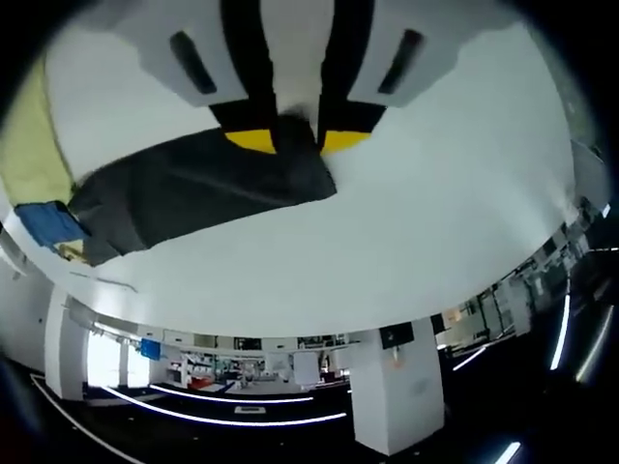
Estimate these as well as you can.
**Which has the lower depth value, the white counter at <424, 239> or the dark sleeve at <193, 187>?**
the dark sleeve

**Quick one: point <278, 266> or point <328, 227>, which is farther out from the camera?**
point <278, 266>

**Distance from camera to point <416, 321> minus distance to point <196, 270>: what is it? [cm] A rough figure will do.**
195 cm

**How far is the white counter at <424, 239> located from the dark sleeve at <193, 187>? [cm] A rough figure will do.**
32 cm

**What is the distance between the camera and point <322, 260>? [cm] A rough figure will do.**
29 cm

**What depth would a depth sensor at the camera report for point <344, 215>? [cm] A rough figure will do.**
22 cm

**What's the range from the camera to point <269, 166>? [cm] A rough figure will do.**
15 cm

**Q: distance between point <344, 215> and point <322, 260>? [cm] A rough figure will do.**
10 cm

